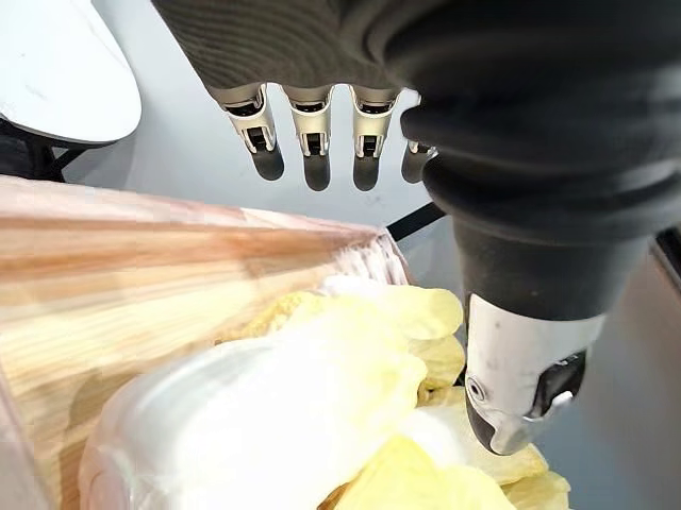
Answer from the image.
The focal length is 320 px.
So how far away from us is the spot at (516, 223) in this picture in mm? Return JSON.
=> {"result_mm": 61}
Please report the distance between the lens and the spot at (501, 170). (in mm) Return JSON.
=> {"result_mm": 60}
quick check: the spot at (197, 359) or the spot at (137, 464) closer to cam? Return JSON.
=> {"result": "spot at (137, 464)"}
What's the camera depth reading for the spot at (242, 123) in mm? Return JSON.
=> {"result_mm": 130}
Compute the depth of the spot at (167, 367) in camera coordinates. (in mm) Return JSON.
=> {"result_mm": 123}
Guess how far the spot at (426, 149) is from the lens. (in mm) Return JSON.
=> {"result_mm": 141}
